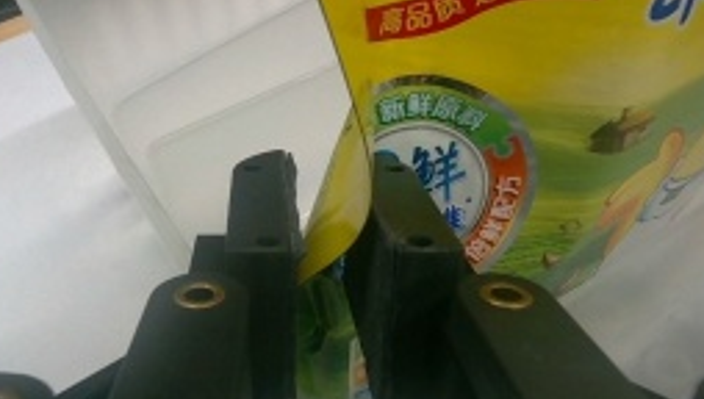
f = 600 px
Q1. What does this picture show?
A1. Two black gripper fingers are around the edge of a yellow and green packet with Chinese text, beside a translucent whitish container.

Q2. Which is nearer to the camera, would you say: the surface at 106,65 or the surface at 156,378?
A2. The surface at 156,378.

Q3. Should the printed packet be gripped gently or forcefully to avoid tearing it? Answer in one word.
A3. Gently

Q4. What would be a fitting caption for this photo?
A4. A black robotic gripper closes in on the edge of a bright printed packet.

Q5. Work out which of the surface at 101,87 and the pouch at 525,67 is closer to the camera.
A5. The pouch at 525,67.

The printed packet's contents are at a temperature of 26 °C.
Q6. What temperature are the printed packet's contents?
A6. 26 °C

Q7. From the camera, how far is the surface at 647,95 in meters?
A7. 0.094 metres.

